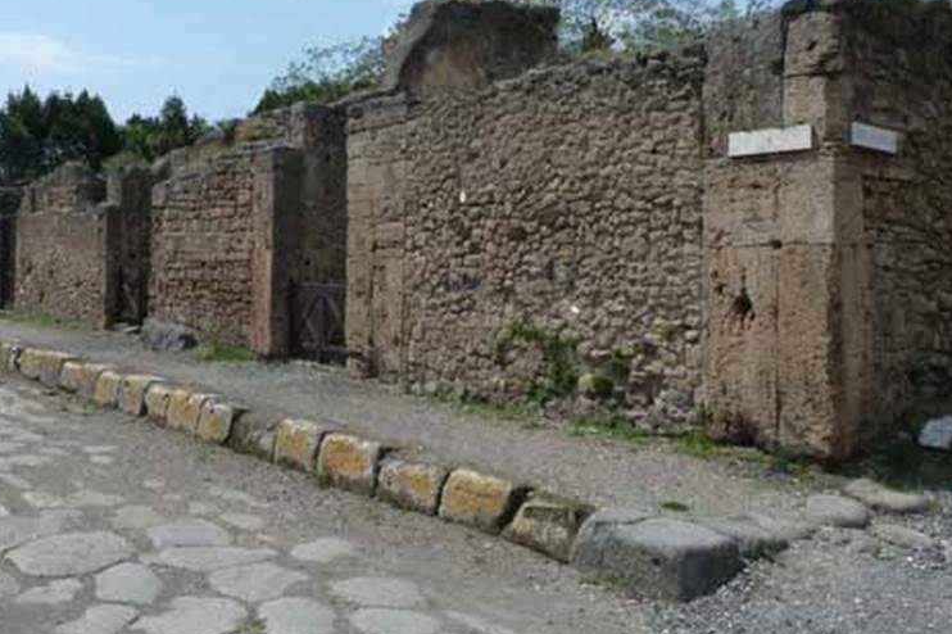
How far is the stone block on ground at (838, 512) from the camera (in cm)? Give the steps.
Endpoints: (804, 504), (871, 517)
True size ≈ 32.7 cm
Size in pixels = sqrt((871 - 804)^2 + (517 - 504)^2) = 68 px
Focal length ≈ 1010 px
Distance from the camera = focal length * true size / size in pixels = 1010 * 32.7 / 68 = 485.7 cm
